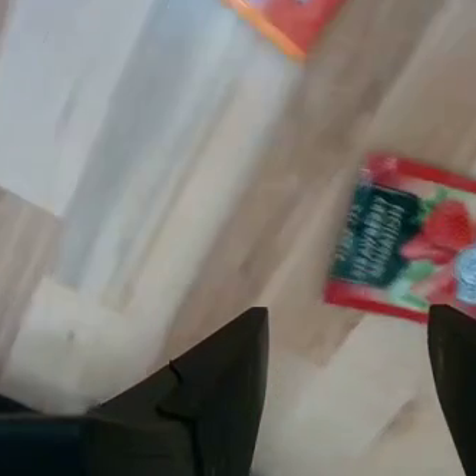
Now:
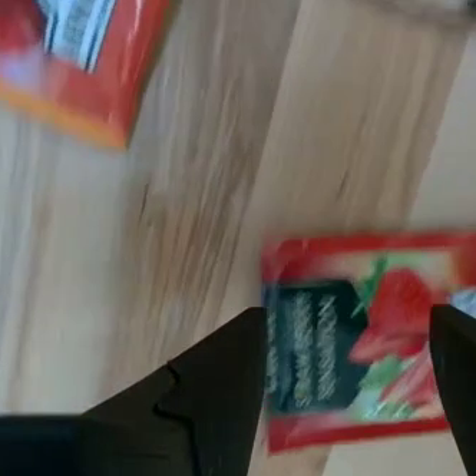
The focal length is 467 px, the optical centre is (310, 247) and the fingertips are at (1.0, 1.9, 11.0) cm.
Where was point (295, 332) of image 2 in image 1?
[369, 220]
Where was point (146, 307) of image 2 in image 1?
[276, 176]
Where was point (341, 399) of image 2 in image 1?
[383, 279]
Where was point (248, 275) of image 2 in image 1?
[351, 174]
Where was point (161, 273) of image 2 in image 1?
[294, 155]
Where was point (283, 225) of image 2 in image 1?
[385, 145]
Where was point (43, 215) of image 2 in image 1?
[230, 94]
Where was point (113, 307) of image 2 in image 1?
[253, 171]
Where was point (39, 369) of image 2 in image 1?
[186, 207]
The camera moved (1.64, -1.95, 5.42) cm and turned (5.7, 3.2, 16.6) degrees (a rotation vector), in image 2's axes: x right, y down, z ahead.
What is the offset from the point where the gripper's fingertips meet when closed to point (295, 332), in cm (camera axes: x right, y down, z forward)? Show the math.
Same point in image 1: (369, 220)
Lens distortion: small
Without the rotation = (369, 220) rotated by (-5.7, -3.2, -16.6) degrees = (339, 254)
Shift in y = 254 - 332 = -78 px
Pixels from centre = 254 - 247 = 7 px
Depth = (focal length * move down - pixels from centre * move ahead) / shift = (467 * (-1.95) - 7 * 5.42) / (-78) = (-910.65 - 37.94) / (-78) = -948.59 / (-78) = 12.2 cm
Right of the camera = (x - centre x) * depth / focal length = (295 - 310) * 12.2 / 467 = -0.4 cm
Down from the camera = (y - centre y) * depth / focal length = (332 - 247) * 12.2 / 467 = 2.2 cm
From the fingertips = (right, down, depth) - fingertips = (-0.4, 2.2, 12.2) - (1.0, 1.9, 11.0) = (-1.4, 0.3, 1.2) cm
If I closed now, would that point be between the fingertips? maybe
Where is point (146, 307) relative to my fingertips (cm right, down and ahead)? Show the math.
Same point in image 1: (276, 176)
Lens distortion: small
Without the rotation = (276, 176) rotated by (-5.7, -3.2, -16.6) degrees = (238, 238)
Shift in x = 238 - 146 = 92 px
Pixels from centre = 238 - 310 = -72 px
Depth = (focal length * move right - pixels from centre * move ahead) / shift = (467 * 1.64 - (-72) * 5.42) / 92 = (765.88 - (-390.24)) / 92 = 1156.12 / 92 = 12.6 cm
Right of the camera = (x - centre x) * depth / focal length = (146 - 310) * 12.6 / 467 = -4.4 cm
Down from the camera = (y - centre y) * depth / focal length = (307 - 247) * 12.6 / 467 = 1.6 cm
From the fingertips = (right, down, depth) - fingertips = (-4.4, 1.6, 12.6) - (1.0, 1.9, 11.0) = (-5.4, -0.3, 1.6) cm
If I closed now, would that point be between the fingertips? no
